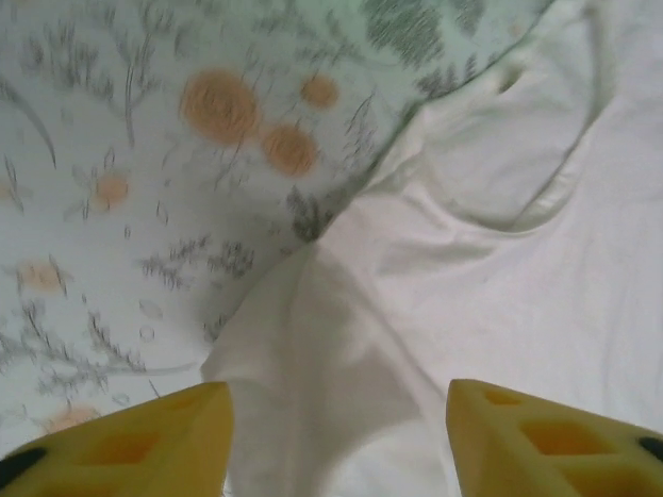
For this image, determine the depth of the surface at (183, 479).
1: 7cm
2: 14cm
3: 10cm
1: 7cm
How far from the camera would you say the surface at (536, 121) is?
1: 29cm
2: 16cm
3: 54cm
1: 29cm
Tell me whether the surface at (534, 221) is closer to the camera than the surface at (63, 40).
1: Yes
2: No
2: No
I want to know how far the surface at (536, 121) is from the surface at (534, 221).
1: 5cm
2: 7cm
2: 7cm
